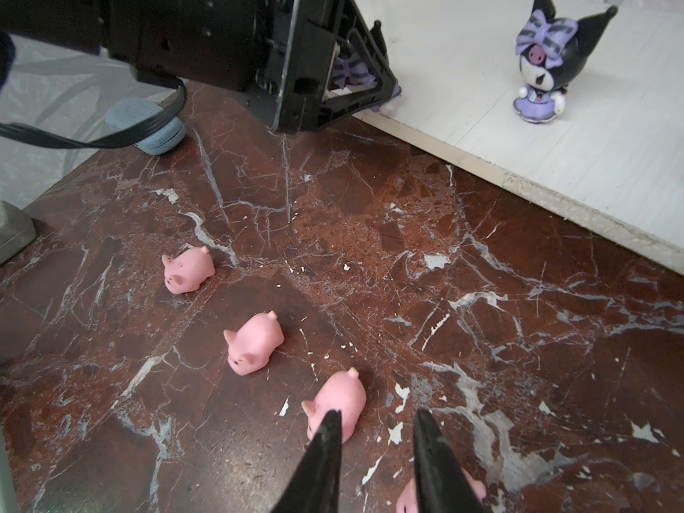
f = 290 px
### For a person standing where the camera is and facing the same way, which hand, right or left, is nearer to the pink pig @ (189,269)?
left

### Of the two sideways gaps around the pink pig, is the gap to the left border the larger one?
no

